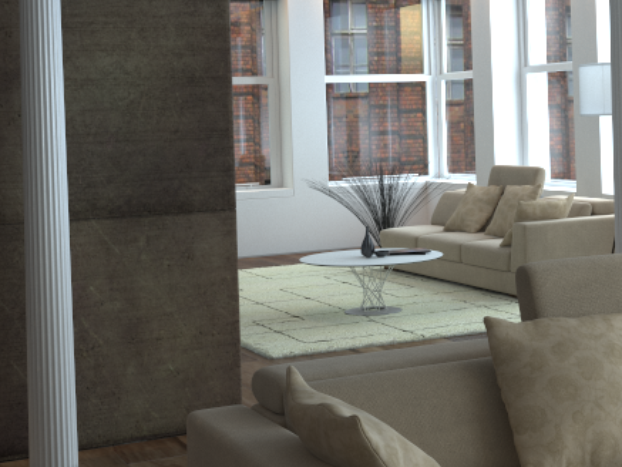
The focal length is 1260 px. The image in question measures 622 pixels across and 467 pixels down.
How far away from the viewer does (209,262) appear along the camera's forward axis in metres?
5.90

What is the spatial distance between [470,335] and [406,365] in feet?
14.4

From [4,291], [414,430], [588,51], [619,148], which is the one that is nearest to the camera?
[414,430]

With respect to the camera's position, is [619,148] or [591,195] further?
[591,195]

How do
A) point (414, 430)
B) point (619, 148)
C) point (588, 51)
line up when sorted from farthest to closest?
1. point (588, 51)
2. point (619, 148)
3. point (414, 430)

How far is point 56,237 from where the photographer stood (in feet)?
17.5

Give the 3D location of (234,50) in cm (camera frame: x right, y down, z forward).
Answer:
(-81, -192, 1331)

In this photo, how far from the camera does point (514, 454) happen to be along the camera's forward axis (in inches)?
142

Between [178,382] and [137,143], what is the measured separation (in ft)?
3.59

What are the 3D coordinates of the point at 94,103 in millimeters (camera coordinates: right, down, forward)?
(-943, -576, 5651)

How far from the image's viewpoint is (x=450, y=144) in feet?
45.8

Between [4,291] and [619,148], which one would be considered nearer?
[4,291]

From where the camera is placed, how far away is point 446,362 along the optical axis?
12.3 ft

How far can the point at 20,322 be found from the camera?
5611 mm

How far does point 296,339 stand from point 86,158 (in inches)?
110

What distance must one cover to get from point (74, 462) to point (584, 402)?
262 cm

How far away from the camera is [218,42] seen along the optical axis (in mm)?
5829

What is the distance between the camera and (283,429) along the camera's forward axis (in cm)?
346

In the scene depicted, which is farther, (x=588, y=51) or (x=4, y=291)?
(x=588, y=51)

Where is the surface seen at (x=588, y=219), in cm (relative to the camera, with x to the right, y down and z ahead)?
(207, -9, 933)

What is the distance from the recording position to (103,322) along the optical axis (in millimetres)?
5741

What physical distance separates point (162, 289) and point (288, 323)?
9.67ft

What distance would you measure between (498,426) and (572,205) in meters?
6.28
